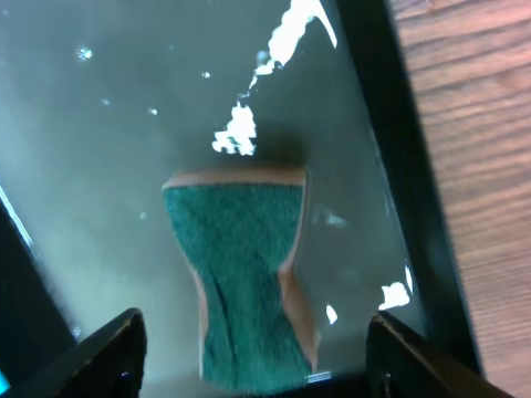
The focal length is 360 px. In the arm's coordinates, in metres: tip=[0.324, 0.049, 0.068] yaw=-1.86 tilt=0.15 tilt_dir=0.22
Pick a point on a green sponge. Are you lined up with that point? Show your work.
Green sponge: pixel (233, 209)
Spot straight below the gripper: (263, 257)
Offset right in the picture ≈ -0.011 m
Offset up in the picture ≈ 0.019 m
Picture right, in the arm's axes = (cos(yaw), sin(yaw)) = (cos(-1.86), sin(-1.86)) = (-0.285, -0.958)
Picture up, in the arm's axes = (-sin(yaw), cos(yaw)) = (0.958, -0.285)
Move = offset right * picture right + offset up * picture up = -0.011 * (-0.285, -0.958) + 0.019 * (0.958, -0.285) = (0.021, 0.005) m
Goal = tip + move = (0.324, 0.049) + (0.021, 0.005) = (0.345, 0.054) m
Length of the move = sqrt(0.021^2 + 0.005^2) = 0.022 m
Lined up (within 0.02 m)? 0.022 >= 0.02, so no
